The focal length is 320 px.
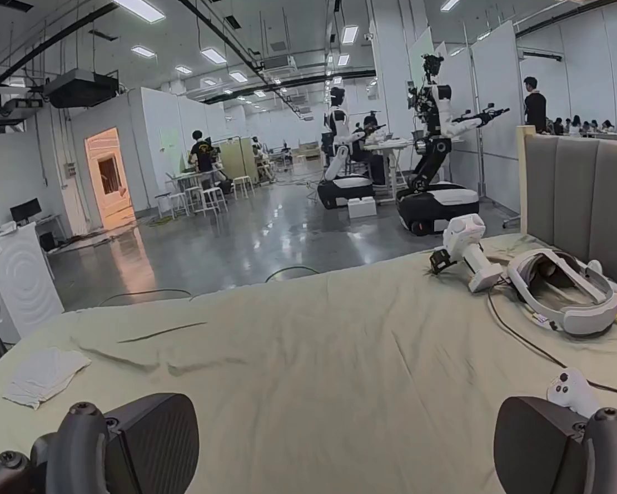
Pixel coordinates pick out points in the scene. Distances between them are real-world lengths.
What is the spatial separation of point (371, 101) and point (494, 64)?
14.586 feet

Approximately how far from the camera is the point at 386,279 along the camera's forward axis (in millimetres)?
870

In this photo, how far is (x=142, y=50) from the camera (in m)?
5.70

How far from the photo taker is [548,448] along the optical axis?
55 millimetres

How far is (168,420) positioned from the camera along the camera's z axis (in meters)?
0.08

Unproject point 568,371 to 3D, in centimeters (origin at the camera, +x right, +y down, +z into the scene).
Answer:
(38.7, 19.2, 34.0)

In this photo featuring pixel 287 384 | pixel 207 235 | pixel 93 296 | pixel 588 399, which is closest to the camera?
pixel 588 399

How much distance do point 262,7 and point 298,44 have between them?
1.34 m

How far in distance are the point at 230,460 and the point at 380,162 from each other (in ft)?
14.72

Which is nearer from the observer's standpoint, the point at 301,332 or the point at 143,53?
the point at 301,332

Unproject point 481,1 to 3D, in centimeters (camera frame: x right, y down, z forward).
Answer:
(378.7, -579.3, 509.6)

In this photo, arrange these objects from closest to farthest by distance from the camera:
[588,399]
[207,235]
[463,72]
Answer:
[588,399], [463,72], [207,235]

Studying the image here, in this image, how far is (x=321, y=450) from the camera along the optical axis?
0.39 metres

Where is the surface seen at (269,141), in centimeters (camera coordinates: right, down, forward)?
(-90.0, -234.5, 680.8)

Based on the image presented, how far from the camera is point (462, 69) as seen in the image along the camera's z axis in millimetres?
2949

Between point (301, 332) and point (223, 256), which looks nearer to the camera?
point (301, 332)

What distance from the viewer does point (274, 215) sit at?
4.29m

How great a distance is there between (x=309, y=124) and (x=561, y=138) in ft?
21.55

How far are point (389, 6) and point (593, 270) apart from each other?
6298 mm

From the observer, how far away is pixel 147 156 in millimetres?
6195

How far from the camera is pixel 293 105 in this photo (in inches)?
257.92

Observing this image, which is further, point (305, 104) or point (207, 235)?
point (305, 104)

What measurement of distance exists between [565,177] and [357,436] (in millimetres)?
857
